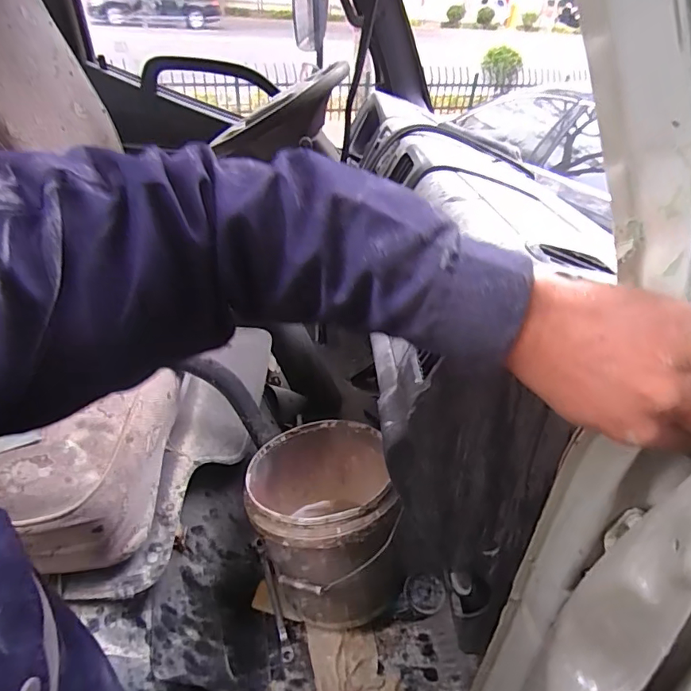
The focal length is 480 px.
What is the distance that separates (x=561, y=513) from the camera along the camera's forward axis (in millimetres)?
474

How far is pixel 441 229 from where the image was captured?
0.307 m

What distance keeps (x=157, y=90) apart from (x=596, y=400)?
1.822 m

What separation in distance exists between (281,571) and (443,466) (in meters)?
0.450

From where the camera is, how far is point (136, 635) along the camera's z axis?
663 mm

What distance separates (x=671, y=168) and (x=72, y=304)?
1.121 ft

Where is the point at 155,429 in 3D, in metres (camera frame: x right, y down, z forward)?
(-0.272, 0.120, 0.691)

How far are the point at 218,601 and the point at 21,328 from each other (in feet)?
2.401

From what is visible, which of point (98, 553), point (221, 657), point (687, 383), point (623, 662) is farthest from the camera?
point (221, 657)

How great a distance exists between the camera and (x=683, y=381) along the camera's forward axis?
0.888ft

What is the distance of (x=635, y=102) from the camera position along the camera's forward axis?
0.870ft

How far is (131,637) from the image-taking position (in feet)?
2.161

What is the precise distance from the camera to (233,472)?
90.9 cm

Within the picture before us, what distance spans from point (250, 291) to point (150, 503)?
51.2cm

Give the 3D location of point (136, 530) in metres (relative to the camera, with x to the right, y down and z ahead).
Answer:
(-0.284, 0.251, 0.656)

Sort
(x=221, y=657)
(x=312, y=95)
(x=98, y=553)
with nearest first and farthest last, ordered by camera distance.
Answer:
1. (x=98, y=553)
2. (x=221, y=657)
3. (x=312, y=95)

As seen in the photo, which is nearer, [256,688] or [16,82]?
[256,688]

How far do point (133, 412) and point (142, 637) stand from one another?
0.310m

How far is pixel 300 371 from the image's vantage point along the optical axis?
4.019ft

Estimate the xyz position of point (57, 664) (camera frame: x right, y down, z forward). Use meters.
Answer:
(-0.164, 0.181, 0.275)

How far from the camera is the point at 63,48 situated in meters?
1.493

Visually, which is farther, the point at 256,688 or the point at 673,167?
the point at 256,688

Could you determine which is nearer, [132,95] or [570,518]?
[570,518]
